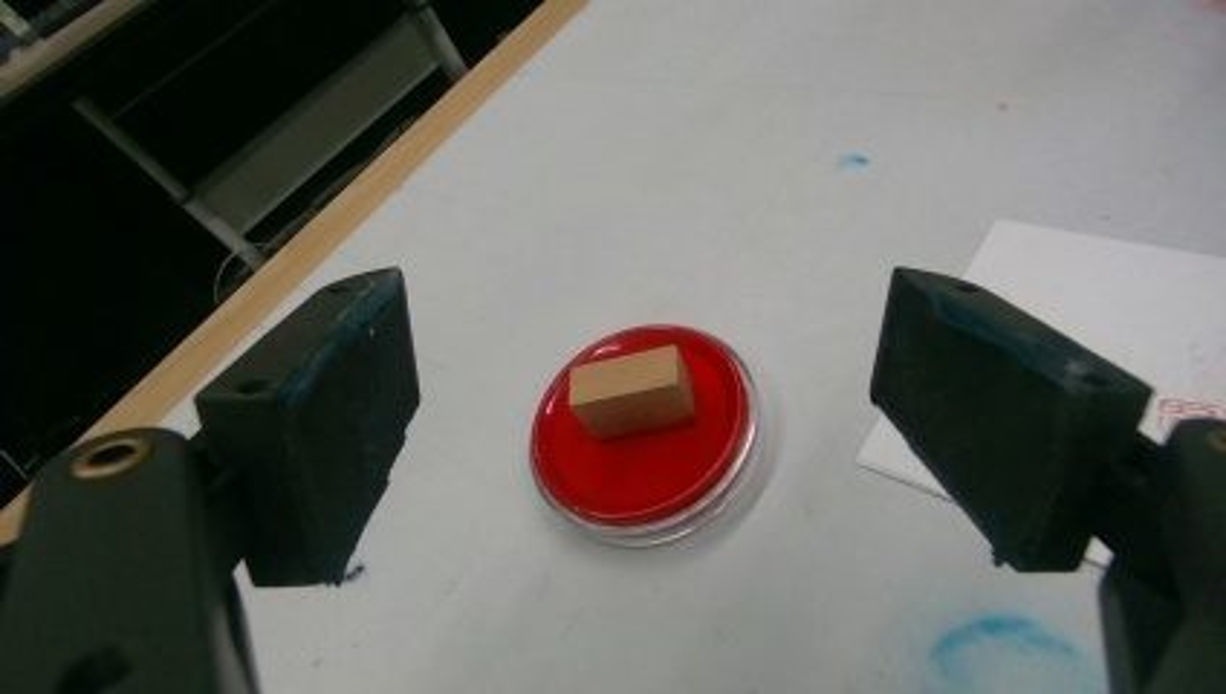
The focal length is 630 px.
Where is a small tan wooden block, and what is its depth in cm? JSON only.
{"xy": [631, 394], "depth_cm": 18.9}
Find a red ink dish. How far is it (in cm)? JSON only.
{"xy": [637, 487], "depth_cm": 19.6}
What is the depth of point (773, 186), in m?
0.28
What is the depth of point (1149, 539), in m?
0.07
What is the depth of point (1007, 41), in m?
0.28
